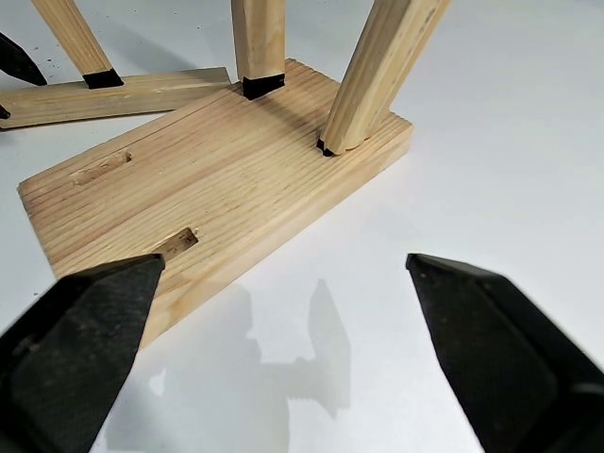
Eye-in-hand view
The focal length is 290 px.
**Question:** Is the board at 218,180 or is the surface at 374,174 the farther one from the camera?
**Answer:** The surface at 374,174

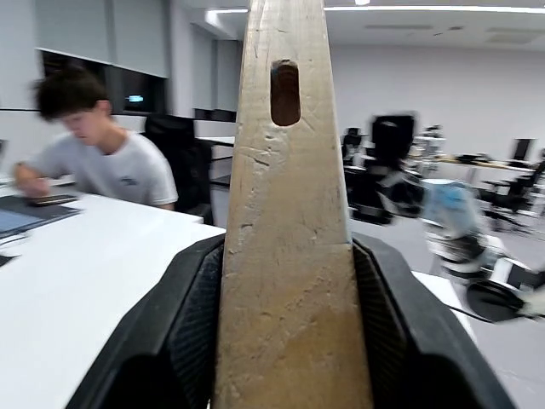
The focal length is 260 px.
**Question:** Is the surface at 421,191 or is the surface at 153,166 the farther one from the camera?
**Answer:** The surface at 153,166

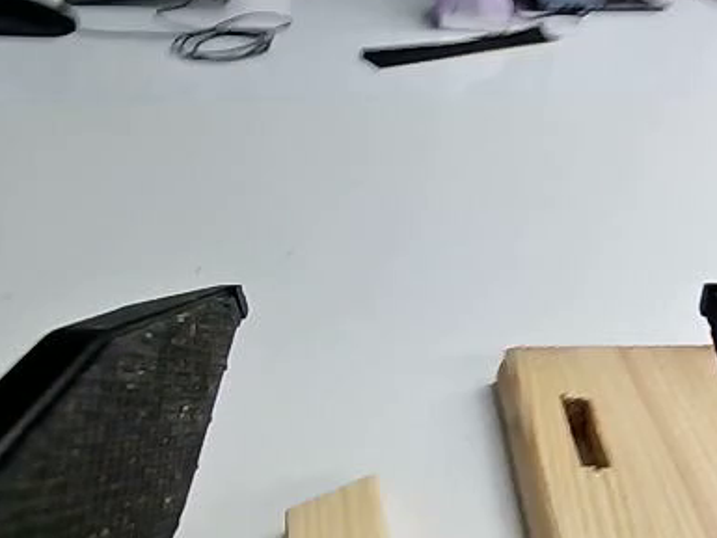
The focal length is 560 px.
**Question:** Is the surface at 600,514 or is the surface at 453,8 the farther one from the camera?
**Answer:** The surface at 453,8

